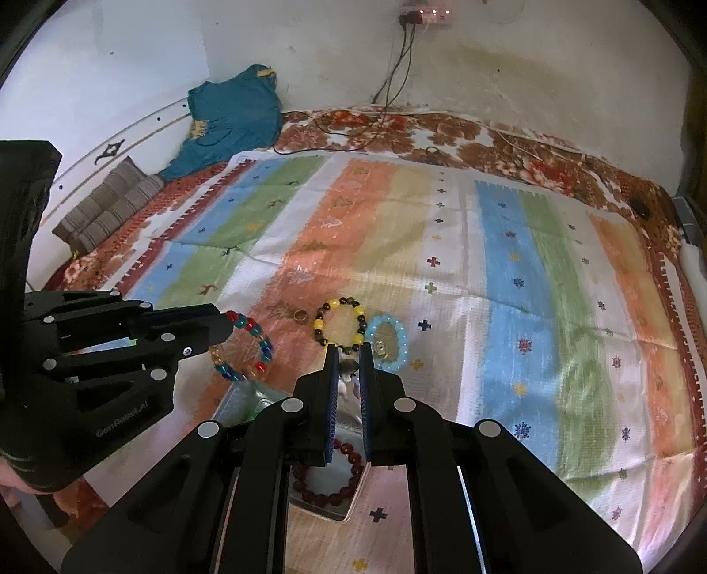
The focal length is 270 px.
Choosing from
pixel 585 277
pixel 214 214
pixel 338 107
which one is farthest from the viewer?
pixel 338 107

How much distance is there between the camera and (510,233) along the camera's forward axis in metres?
0.438

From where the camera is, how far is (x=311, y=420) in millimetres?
74

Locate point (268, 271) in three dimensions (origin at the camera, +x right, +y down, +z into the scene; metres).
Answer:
(-0.130, -0.026, 0.406)

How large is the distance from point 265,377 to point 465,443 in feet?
0.902

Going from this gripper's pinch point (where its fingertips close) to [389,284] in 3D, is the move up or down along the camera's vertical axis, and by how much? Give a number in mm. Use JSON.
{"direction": "up", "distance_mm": 43}

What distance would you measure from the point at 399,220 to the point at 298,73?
0.846 meters

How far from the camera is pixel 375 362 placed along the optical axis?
302 mm

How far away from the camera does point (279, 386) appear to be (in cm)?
28.8

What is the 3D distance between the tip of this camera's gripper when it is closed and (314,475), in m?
0.173

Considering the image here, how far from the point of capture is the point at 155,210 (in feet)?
1.935

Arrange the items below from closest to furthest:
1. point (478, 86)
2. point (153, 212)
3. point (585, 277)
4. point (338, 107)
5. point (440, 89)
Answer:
point (585, 277) → point (153, 212) → point (478, 86) → point (440, 89) → point (338, 107)

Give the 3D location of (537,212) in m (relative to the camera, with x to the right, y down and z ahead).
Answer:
(0.417, -0.173, 0.493)

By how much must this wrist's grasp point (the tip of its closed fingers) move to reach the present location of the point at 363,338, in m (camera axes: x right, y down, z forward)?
(0.012, 0.024, 0.194)

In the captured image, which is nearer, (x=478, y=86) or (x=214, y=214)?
(x=214, y=214)

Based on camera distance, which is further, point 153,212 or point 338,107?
point 338,107

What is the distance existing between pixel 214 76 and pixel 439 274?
1.312 meters

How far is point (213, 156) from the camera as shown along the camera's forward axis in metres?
0.728

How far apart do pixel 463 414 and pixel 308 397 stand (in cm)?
22.6

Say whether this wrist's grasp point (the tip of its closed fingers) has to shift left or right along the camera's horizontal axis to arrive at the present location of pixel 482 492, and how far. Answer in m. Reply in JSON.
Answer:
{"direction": "right", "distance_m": 0.030}

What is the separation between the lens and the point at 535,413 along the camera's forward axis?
236 mm

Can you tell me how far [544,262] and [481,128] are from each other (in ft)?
1.849

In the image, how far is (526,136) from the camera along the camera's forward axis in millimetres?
655

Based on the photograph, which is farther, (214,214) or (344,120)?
(344,120)

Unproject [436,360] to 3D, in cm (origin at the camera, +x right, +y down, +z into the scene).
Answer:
(9.7, 8.2, 29.6)

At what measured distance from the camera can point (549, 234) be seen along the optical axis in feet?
1.448

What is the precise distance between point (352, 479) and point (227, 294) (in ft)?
0.996
